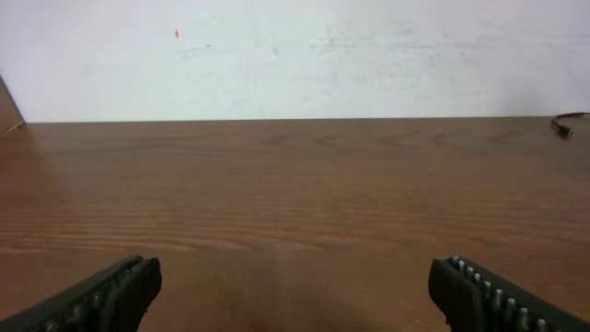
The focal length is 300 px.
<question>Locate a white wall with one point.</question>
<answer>[295, 55]</answer>
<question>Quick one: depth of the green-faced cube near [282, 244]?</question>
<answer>I don't see a green-faced cube.</answer>
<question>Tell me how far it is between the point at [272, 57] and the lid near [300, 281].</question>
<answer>I'd need a view that shows the lid, and this one doesn't.</answer>
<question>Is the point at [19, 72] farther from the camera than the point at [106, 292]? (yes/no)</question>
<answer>yes</answer>
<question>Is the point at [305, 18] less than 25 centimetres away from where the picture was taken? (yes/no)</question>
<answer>no</answer>
